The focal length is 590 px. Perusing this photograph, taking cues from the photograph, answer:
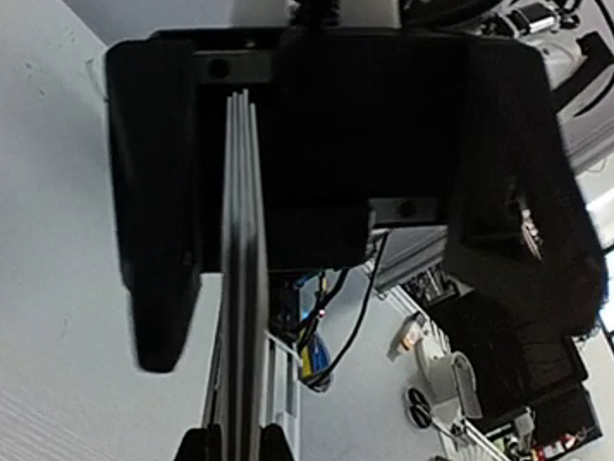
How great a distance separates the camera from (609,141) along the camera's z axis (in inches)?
31.29

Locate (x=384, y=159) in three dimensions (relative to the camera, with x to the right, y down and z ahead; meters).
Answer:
(0.022, -0.020, 0.163)

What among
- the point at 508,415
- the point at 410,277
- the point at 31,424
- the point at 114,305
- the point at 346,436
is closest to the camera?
the point at 31,424

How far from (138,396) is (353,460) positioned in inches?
11.73

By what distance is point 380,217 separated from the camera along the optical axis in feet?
0.579

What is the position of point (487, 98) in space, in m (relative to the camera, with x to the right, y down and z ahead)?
(0.045, -0.031, 0.139)

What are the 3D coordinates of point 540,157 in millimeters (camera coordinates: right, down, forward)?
(49, -14, 116)

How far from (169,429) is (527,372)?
1.699 meters

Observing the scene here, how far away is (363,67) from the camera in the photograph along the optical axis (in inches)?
5.77

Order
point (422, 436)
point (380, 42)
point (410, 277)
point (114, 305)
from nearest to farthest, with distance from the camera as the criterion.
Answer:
1. point (380, 42)
2. point (114, 305)
3. point (422, 436)
4. point (410, 277)

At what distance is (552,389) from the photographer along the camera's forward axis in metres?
1.803

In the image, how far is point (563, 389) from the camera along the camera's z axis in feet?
5.874

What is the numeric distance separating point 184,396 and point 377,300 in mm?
508

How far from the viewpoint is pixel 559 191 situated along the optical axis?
0.108m

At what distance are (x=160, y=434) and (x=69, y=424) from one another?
0.087 m

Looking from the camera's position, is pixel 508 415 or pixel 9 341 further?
pixel 508 415

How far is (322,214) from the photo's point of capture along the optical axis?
167 mm

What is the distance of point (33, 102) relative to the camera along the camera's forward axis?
493 millimetres

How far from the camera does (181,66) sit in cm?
12.7

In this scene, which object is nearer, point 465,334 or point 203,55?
point 203,55

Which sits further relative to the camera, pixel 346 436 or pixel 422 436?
pixel 422 436

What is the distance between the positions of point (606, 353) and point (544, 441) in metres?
1.033

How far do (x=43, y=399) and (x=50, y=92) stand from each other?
310 millimetres
